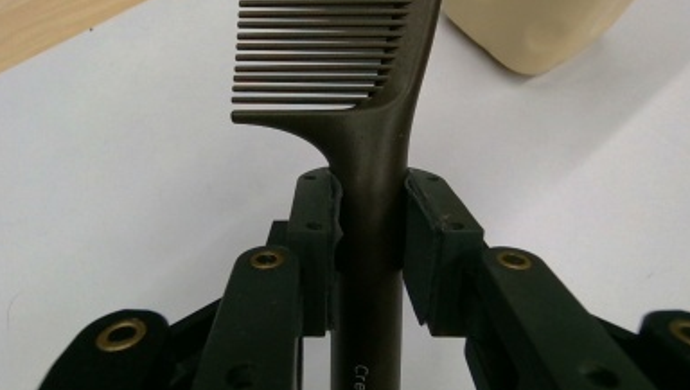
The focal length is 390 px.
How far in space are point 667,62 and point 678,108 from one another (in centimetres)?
3.4

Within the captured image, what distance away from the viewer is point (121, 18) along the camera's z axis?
0.777ft

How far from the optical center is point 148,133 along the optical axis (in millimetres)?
204

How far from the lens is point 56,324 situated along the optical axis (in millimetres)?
165

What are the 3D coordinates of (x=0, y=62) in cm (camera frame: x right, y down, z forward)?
(-21.9, -8.5, 24.6)

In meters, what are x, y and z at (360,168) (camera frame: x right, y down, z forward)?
(0.004, -0.007, 0.097)

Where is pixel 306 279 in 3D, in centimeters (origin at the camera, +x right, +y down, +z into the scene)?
(-0.8, 1.7, 7.9)

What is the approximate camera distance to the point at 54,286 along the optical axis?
17.1 centimetres

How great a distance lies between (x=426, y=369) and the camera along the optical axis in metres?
0.161

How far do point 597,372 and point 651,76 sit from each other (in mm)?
245

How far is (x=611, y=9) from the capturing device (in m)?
0.193

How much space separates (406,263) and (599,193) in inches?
5.87

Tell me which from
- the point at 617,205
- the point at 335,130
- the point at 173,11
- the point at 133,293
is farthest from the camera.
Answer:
the point at 173,11

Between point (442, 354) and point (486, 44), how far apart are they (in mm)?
165

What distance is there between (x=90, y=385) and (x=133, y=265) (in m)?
0.141

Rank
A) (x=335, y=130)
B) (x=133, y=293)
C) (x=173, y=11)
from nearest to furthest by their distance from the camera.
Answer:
1. (x=335, y=130)
2. (x=133, y=293)
3. (x=173, y=11)

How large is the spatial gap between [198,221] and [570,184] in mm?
185

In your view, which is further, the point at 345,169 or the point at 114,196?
the point at 114,196

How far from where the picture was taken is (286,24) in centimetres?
9.4

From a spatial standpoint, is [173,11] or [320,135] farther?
[173,11]

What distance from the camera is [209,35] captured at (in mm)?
233

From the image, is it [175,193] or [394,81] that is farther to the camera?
[175,193]

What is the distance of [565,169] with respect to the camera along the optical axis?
20.1cm
